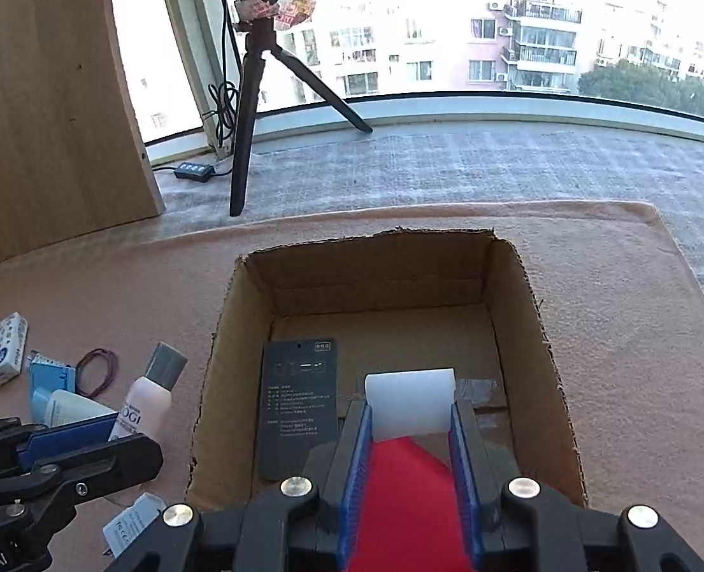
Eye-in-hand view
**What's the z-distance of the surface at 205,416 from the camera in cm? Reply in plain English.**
Roughly 18.2 centimetres from the viewpoint.

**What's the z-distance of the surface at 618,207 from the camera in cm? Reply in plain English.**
Roughly 31.3 centimetres from the viewpoint.

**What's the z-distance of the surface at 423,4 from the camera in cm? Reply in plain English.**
Roughly 39.3 centimetres from the viewpoint.

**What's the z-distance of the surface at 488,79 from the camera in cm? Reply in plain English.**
Roughly 44.9 centimetres from the viewpoint.

